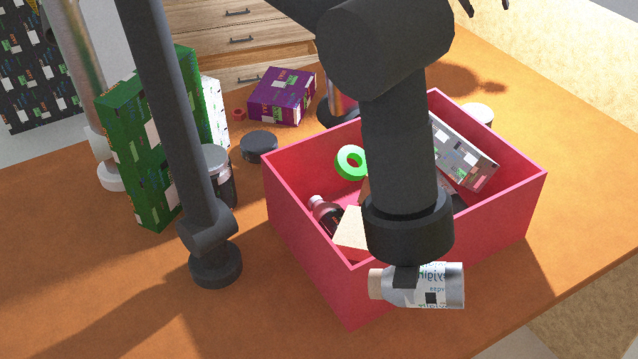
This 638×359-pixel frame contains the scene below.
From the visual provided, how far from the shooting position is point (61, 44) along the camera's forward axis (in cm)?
97.6

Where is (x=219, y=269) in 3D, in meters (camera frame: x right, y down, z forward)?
(-0.176, 0.159, 0.983)

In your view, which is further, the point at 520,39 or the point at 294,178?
the point at 520,39

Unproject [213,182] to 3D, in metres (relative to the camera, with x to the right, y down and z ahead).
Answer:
(-0.200, 0.006, 1.049)

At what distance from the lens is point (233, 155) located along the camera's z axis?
1258 millimetres

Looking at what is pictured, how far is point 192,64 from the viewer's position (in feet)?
3.350

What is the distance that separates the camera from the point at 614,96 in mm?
1296

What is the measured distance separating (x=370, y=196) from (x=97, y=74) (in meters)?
0.726

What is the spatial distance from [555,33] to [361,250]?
83.9 centimetres

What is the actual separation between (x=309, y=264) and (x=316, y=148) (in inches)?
8.72

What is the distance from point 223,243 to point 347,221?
0.716ft

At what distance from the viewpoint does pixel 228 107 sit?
4.571 ft

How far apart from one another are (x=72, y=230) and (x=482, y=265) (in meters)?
0.797

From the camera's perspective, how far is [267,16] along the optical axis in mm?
2482

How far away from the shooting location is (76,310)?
96.9 cm

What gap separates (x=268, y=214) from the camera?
1.097 metres

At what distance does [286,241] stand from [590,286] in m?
1.019

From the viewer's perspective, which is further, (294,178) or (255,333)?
(294,178)

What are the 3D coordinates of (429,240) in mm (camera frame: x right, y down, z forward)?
(93, 52, 470)

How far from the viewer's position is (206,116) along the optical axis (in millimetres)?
1114

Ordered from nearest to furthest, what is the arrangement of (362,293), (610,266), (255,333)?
(362,293), (255,333), (610,266)

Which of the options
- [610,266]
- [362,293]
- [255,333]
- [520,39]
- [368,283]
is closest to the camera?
[368,283]

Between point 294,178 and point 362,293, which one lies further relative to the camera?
point 294,178
